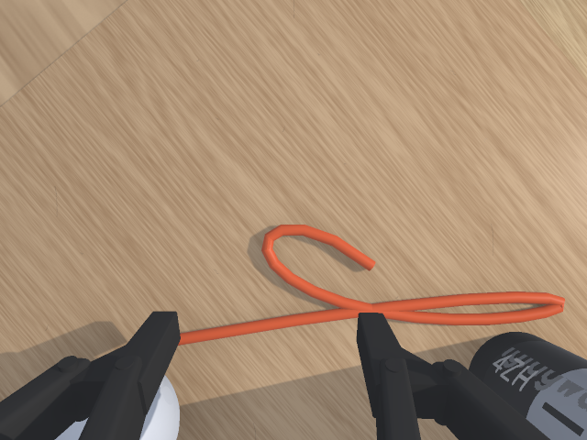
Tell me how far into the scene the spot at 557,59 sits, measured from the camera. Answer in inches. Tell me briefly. The scene depth at the spot at 557,59 is 7.6 inches.
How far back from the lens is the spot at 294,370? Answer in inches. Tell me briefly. The scene depth at the spot at 294,370 is 7.6 inches.
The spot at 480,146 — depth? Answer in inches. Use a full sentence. From the lens, the spot at 480,146 is about 7.6 inches away.
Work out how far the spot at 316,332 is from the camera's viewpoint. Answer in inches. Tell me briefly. The spot at 316,332 is at a depth of 7.6 inches.
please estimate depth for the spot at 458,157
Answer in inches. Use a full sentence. The spot at 458,157 has a depth from the camera of 7.6 inches.
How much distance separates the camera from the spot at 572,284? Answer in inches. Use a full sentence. Along the camera's viewing axis, the spot at 572,284 is 7.6 inches out.
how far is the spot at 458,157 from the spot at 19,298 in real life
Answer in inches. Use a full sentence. The spot at 19,298 and the spot at 458,157 sit about 9.4 inches from each other.
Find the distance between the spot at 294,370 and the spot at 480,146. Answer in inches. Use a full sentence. The 3D distance between the spot at 294,370 and the spot at 480,146 comes to 6.0 inches.
